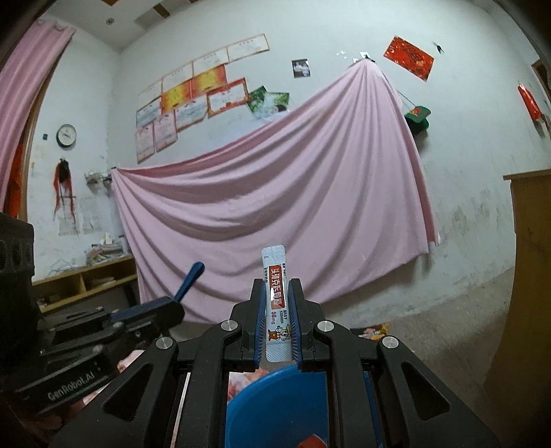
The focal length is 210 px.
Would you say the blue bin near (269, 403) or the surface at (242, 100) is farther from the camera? The surface at (242, 100).
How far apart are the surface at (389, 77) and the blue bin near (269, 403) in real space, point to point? 153 cm.
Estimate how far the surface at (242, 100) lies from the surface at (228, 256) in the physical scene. 91 cm.
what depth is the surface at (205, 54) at 110 cm.
